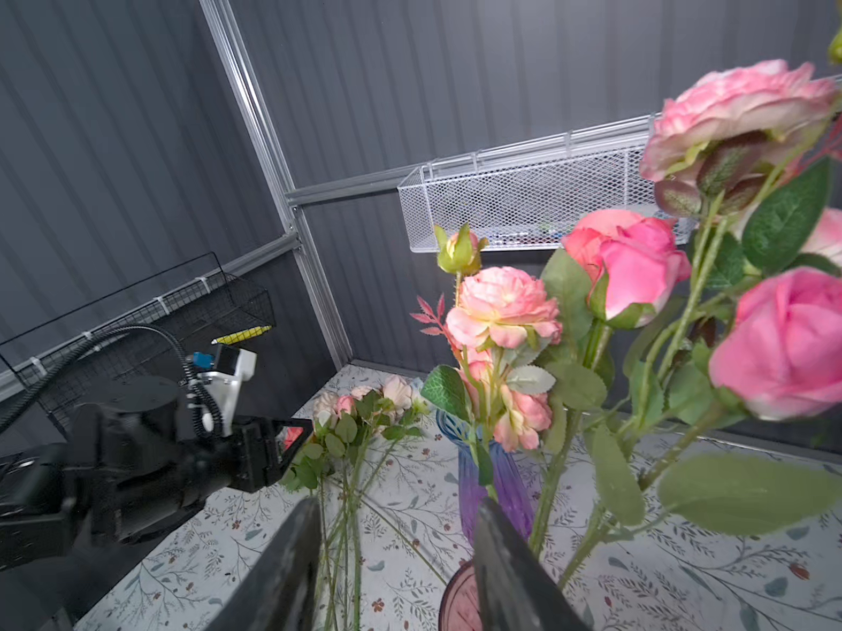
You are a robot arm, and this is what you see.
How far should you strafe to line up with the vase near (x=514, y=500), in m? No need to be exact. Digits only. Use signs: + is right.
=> 0.16
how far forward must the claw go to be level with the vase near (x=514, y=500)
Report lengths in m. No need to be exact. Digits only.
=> 0.26
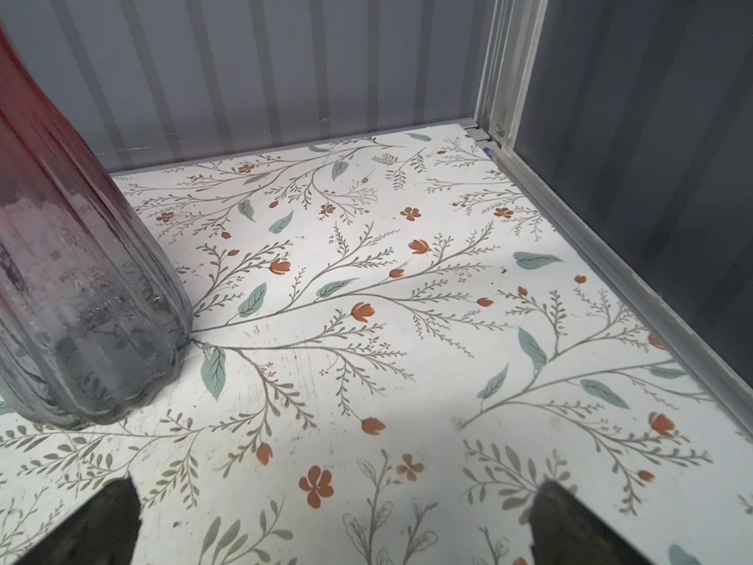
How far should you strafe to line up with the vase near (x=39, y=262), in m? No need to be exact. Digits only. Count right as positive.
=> -0.12
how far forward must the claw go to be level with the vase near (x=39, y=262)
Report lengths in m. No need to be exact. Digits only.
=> 0.10
